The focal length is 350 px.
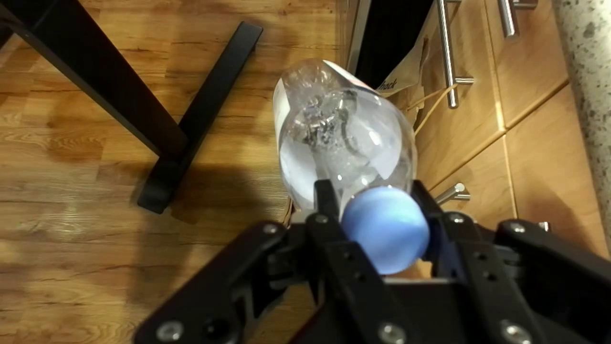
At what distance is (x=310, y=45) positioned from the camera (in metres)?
1.208

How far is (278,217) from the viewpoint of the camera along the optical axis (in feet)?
3.347

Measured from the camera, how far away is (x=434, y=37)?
1.606 feet

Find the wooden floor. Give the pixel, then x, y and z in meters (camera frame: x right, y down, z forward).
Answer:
(72, 182), at (-0.706, 0.029, 1.051)

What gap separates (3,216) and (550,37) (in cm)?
132.8

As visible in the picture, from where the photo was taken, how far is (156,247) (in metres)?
0.993

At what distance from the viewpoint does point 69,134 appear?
43.24 inches

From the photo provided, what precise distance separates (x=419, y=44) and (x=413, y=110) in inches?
4.05

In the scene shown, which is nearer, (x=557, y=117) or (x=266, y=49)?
(x=557, y=117)

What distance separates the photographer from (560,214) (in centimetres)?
27.4

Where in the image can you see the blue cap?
(385,230)

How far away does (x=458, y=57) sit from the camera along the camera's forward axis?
0.467 meters

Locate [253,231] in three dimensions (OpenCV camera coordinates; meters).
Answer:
(-0.019, 0.020, 0.120)

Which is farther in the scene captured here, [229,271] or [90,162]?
[90,162]

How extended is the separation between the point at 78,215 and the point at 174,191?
0.307 m

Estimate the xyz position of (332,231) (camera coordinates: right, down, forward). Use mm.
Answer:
(9, 20, 119)

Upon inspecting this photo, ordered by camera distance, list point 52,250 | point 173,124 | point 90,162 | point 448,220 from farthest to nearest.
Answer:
point 90,162
point 52,250
point 173,124
point 448,220

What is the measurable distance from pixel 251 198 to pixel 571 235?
857 mm

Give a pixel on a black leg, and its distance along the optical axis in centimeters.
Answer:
(108, 79), 59.3 centimeters

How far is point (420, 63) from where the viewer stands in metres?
0.500
